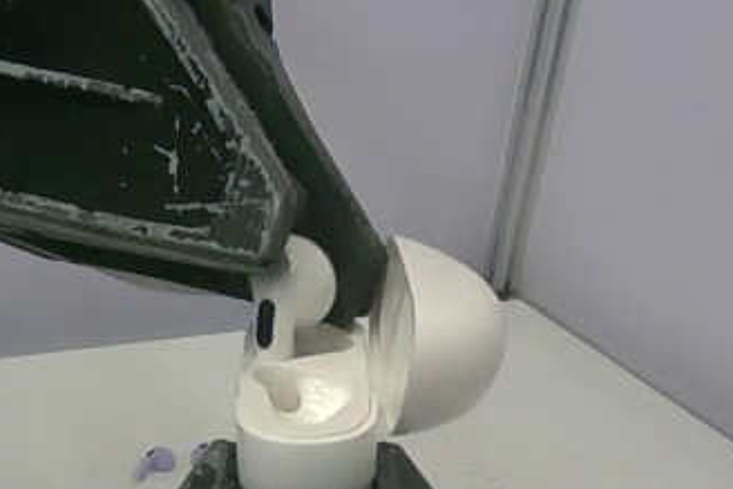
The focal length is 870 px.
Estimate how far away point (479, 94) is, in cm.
85.2
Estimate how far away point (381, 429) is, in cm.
12.5
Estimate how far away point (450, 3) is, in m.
0.794
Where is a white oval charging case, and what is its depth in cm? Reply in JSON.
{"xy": [322, 391], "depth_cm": 13.0}
